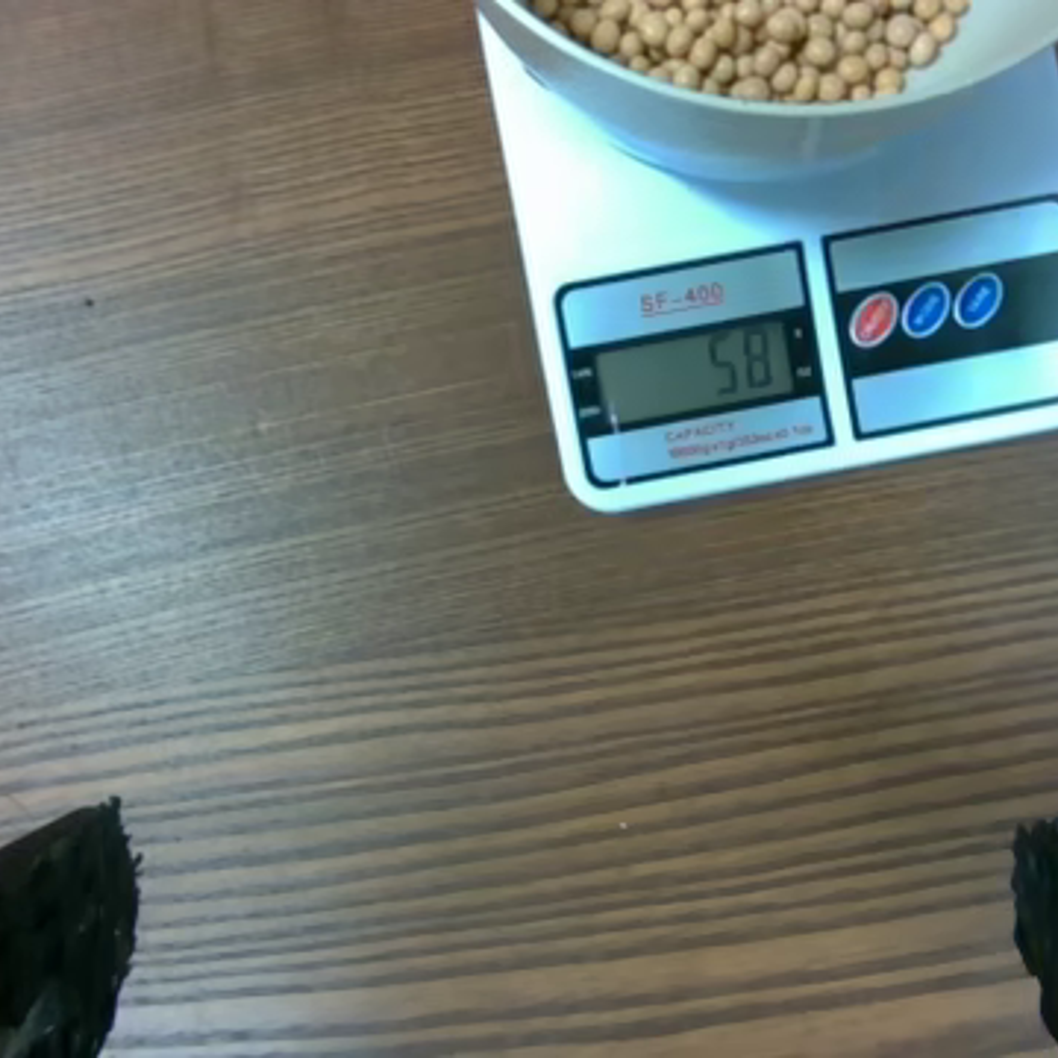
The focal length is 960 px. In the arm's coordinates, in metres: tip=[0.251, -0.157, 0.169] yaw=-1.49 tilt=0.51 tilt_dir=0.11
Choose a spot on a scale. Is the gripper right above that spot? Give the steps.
Scale: at (815, 324)
Where the gripper would land: (607, 685)
Error right in the picture ~ 0.055 m
Error up in the picture ~ 0.099 m
Picture right, in the arm's axes = (cos(yaw), sin(yaw)) = (cos(-1.49), sin(-1.49)) = (0.081, -0.997)
Picture up, in the arm's axes = (-sin(yaw), cos(yaw)) = (0.997, 0.081)
Move = error right * picture right + error up * picture up = 0.055 * (0.081, -0.997) + 0.099 * (0.997, 0.081) = (0.103, -0.047) m
Target = tip + move = (0.251, -0.157) + (0.103, -0.047) = (0.354, -0.204) m
Length of the move = sqrt(0.103**2 + (-0.047)**2) = 0.113 m
Lined up (within 0.02 m)? 0.113 >= 0.02, so no
